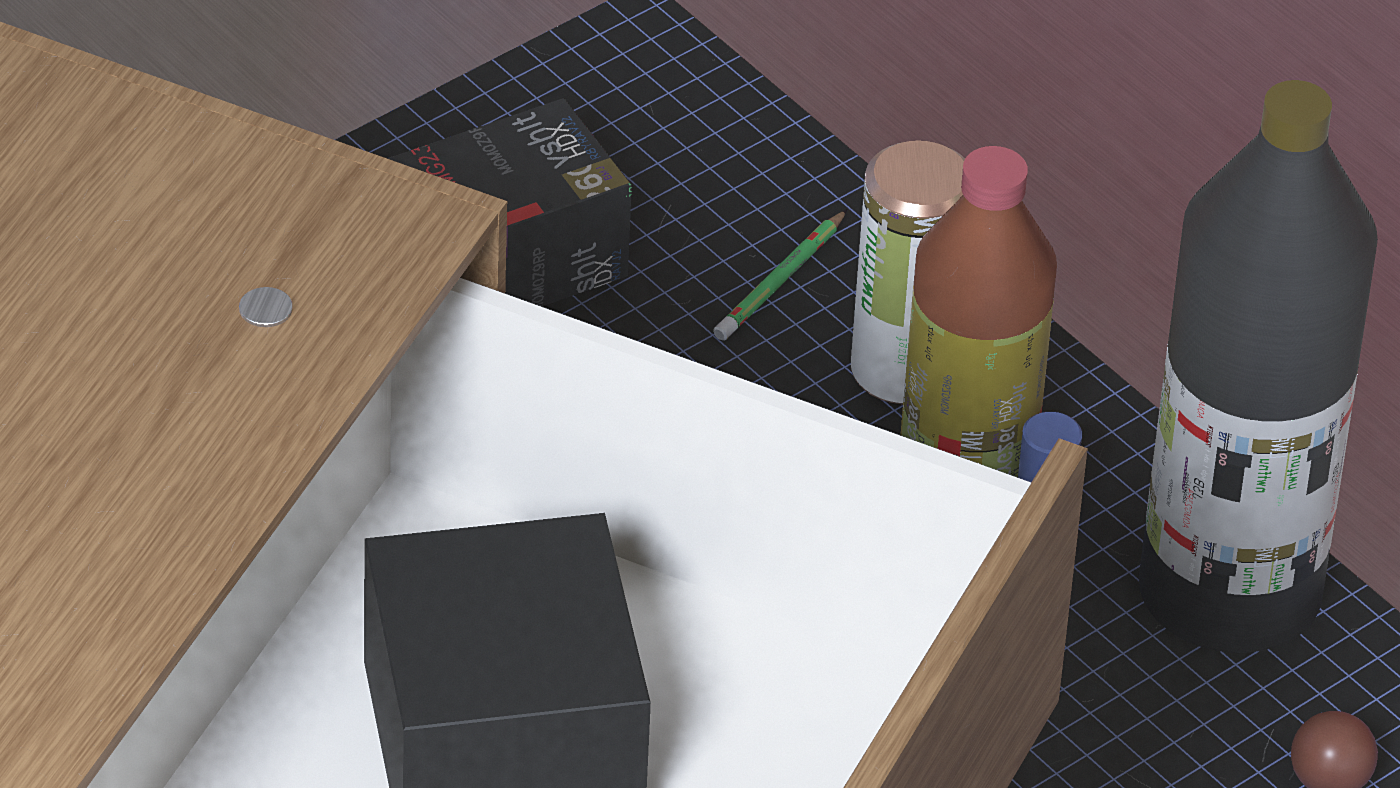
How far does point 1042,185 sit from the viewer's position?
4.54 metres

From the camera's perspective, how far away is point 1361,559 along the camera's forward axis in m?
4.29

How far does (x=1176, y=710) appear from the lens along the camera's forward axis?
9.874ft

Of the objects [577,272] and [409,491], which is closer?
[409,491]

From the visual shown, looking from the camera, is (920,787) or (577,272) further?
(577,272)

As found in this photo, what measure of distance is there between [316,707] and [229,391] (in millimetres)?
158

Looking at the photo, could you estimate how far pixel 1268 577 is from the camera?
3.00 m

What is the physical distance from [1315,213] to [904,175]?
0.883ft

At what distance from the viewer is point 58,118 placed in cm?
256.5

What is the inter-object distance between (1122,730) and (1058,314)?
1.46m

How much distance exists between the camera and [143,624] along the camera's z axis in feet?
7.79

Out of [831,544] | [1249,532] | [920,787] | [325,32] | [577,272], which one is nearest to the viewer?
[920,787]

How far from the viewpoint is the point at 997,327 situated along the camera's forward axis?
9.866 ft

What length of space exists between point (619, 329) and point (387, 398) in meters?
0.57

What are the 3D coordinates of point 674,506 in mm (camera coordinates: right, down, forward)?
(-10, 45, 2582)

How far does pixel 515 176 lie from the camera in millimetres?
3157

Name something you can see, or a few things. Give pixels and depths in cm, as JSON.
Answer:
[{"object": "pen", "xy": [778, 277], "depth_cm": 319.5}, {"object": "ball", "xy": [1334, 751], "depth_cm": 294.7}]

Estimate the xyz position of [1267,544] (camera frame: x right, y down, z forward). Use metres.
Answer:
(0.263, 0.070, 2.986)
